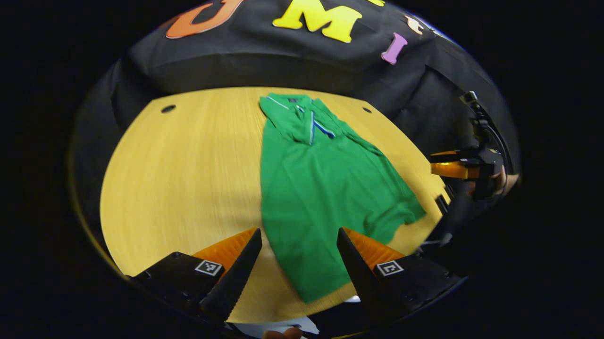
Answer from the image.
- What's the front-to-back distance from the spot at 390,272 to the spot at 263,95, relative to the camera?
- ~0.410 m
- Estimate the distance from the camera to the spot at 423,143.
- ~0.773 m
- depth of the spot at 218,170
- ~0.247 m
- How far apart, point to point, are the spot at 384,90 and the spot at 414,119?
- ~0.268 m
